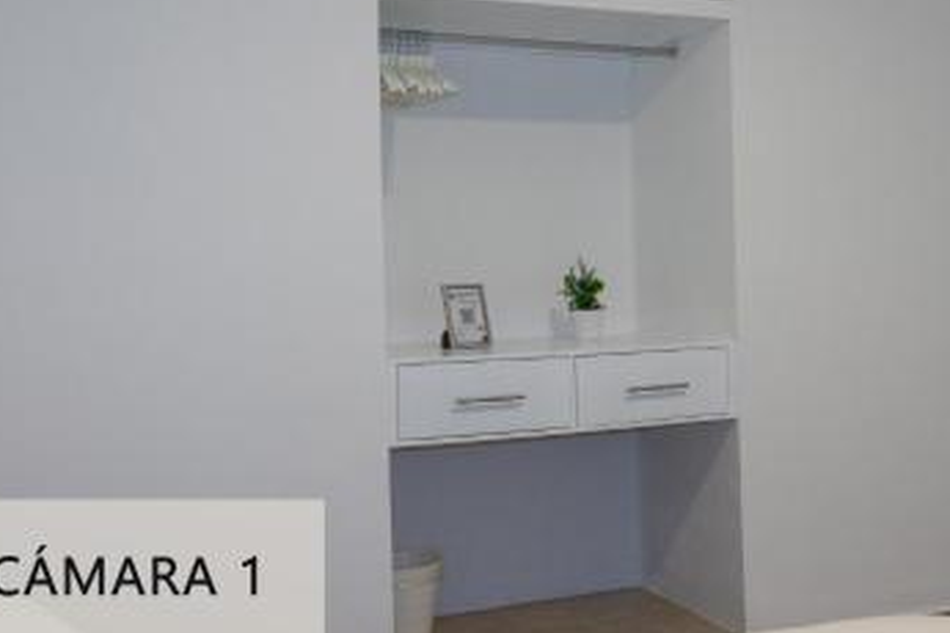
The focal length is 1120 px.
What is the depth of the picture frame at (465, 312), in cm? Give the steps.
Edge pixels: (465, 283), (465, 349)
Real span: about 20.0 cm
Span in the image = 349 - 283 = 66 px
Distance from the camera = focal length * real span / span in the image = 1120 * 20.0 / 66 = 339.4 cm
